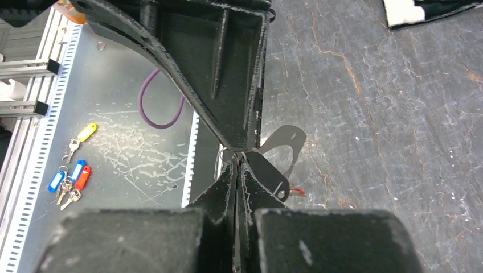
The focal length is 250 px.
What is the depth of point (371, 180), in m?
0.380
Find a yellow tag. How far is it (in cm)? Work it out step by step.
Pixel: (87, 131)
Edge pixels: (78, 140), (95, 124)
Apparent size = √((95 − 78)² + (140 − 124)²) = 23 px
Physical size ≈ 4.9 cm
Distance = focal length × physical size ÷ apparent size = 250 × 4.9 ÷ 23 = 53.3 cm
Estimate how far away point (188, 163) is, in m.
0.456
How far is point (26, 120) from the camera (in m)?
0.583
